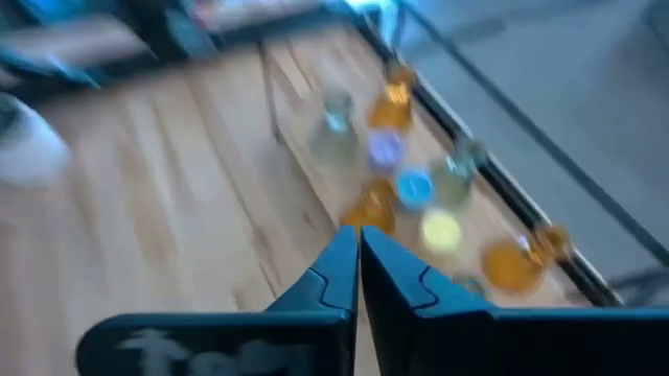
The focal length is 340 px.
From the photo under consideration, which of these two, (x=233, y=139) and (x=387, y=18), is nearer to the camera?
(x=233, y=139)

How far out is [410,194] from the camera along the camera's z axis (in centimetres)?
41.1

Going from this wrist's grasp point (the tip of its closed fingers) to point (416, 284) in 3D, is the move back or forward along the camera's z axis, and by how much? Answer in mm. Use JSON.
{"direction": "back", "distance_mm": 42}

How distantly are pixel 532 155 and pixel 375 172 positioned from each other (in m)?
1.498

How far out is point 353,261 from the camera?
3.11 inches

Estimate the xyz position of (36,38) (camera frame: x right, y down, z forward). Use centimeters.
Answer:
(-54.0, -26.7, 61.3)

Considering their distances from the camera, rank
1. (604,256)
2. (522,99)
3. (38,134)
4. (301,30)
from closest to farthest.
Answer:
(38,134), (301,30), (604,256), (522,99)

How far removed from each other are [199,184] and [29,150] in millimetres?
220

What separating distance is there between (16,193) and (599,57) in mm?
2739

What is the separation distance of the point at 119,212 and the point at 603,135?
2.149m

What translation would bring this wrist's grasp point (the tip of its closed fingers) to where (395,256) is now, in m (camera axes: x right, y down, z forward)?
(0.004, -0.001, -0.028)

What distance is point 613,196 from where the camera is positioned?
155.0 cm

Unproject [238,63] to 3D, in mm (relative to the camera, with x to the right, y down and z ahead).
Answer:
(-174, -227, 630)

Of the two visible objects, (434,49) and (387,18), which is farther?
(434,49)

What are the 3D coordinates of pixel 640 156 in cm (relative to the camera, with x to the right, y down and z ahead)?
(154.7, -14.5, 169.0)

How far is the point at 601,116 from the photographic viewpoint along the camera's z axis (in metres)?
1.814

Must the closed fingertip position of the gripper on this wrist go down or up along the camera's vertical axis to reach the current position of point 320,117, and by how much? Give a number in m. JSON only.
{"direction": "up", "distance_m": 0.120}

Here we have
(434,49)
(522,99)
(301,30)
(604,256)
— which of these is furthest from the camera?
(434,49)

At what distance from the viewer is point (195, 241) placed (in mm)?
449

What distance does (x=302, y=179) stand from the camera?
0.508 meters

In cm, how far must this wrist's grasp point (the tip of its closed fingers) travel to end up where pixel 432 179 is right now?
35.7

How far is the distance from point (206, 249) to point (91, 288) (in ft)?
0.459

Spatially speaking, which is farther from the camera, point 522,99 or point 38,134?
point 522,99

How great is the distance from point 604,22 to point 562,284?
264.8 cm

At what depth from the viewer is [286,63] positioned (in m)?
0.636

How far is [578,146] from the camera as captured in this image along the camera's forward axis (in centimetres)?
169.3

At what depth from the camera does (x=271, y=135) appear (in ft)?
1.797
